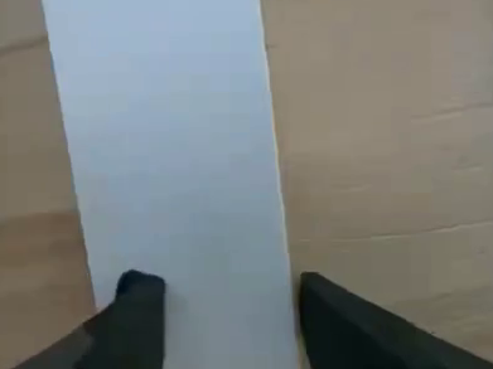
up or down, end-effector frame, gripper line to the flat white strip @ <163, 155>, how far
3.6cm up.
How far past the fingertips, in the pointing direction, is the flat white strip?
About 0.5cm.
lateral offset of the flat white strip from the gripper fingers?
1.7cm left.
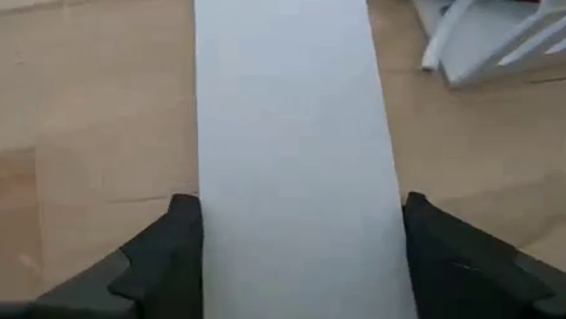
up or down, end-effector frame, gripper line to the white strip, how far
2.2cm up.
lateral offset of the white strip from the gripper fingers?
0.3cm left.
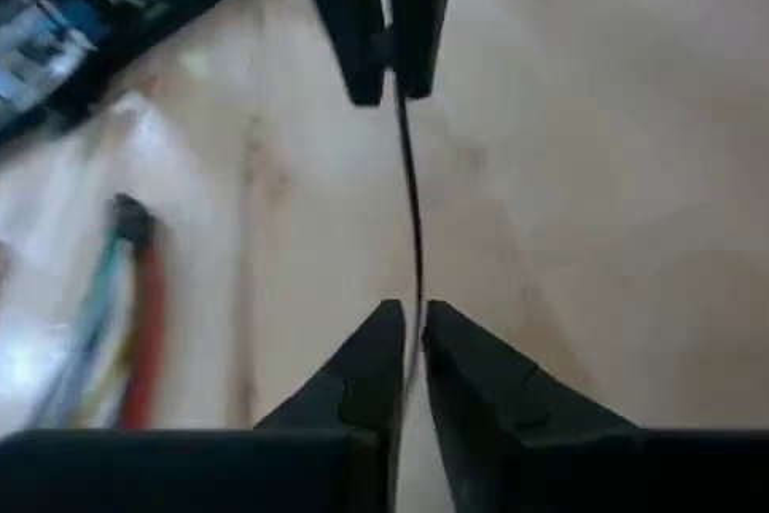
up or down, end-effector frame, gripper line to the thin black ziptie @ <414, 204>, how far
0.5cm up.
